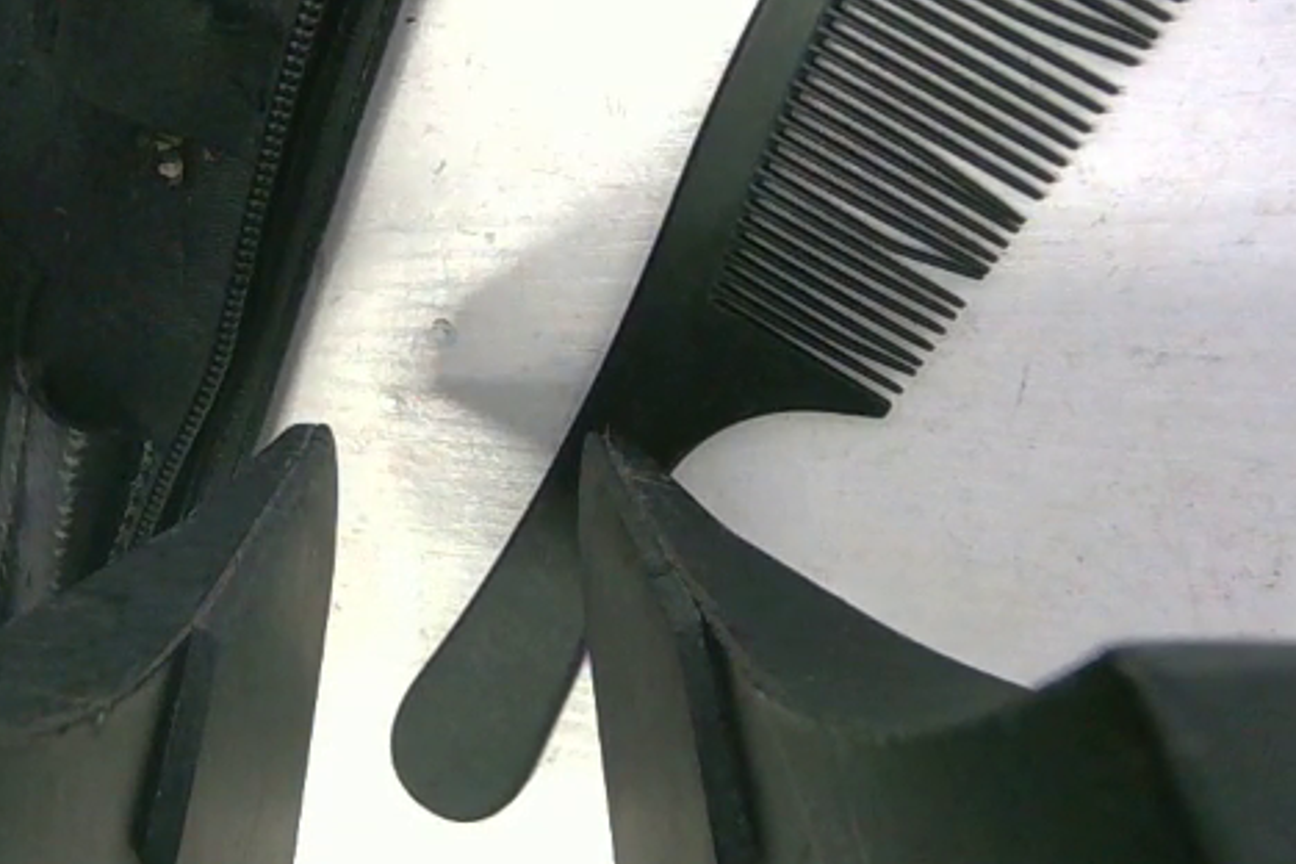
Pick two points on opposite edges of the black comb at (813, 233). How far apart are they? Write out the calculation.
True size ≈ 3.4 cm
Edges: (691, 159), (954, 318)
Size in the image = √((954 - 691)² + (318 - 159)²) = 307 px
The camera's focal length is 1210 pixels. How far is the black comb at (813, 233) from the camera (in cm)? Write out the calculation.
Depth = focal length · true size / size in the image = 1210 · 3.4 / 307 = 13.4 cm
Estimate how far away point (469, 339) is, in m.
0.159
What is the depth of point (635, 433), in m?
0.152
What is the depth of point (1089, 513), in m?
0.133
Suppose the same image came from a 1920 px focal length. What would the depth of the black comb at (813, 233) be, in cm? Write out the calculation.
Depth = focal length · true size / size in the image = 1920 · 3.4 / 307 = 21.3 cm
